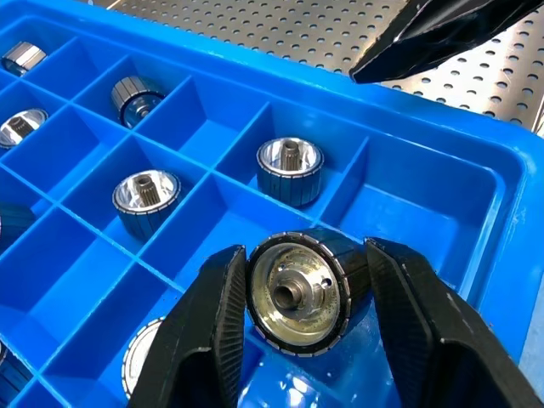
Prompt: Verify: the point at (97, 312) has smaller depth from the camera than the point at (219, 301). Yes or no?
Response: No

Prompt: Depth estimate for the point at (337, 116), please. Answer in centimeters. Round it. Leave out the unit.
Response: 16

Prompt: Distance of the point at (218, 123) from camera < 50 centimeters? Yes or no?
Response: Yes

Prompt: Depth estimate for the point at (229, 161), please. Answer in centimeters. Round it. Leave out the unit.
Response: 17

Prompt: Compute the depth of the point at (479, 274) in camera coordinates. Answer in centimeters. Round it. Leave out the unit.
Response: 11

